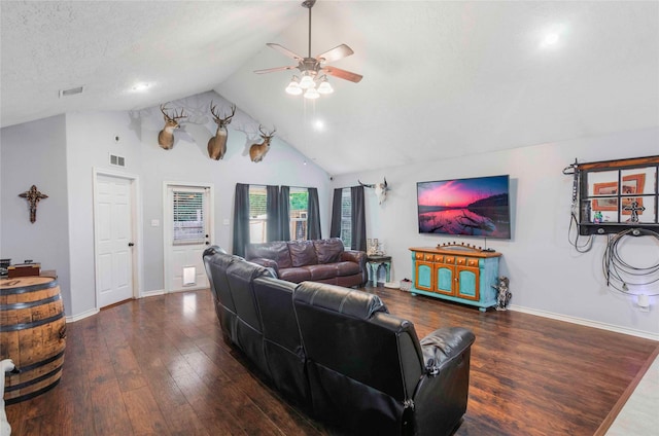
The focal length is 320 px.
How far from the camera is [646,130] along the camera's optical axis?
352cm

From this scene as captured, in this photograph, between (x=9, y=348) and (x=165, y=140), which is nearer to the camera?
(x=9, y=348)

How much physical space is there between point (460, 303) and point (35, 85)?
5.71m

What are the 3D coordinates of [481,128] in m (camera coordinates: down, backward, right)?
(-1.26, -4.46, 2.13)

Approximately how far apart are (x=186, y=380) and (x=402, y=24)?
401 centimetres

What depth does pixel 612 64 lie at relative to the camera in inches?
120

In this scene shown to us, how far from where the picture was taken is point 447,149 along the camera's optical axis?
5.18m

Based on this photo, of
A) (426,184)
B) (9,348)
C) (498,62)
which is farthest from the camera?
(426,184)

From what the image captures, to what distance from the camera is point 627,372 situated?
109 inches

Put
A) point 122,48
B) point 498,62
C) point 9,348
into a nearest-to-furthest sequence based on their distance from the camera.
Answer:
point 9,348 < point 122,48 < point 498,62

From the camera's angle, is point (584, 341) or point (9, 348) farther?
point (584, 341)

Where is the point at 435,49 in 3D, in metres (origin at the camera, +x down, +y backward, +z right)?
(-1.87, -3.53, 1.17)

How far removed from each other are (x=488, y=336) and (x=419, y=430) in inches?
94.8

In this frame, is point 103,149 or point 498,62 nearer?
point 498,62

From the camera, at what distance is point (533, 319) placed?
4180mm

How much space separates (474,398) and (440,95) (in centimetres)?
346

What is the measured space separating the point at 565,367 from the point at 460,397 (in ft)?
5.05

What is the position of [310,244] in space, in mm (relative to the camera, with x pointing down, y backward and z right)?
(510, -6172, -370)

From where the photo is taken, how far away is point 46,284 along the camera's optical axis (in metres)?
2.50

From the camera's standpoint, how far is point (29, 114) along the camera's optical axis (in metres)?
3.66

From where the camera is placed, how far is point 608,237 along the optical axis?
3771 millimetres

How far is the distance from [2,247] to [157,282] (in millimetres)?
2105

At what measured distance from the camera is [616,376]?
8.82 feet
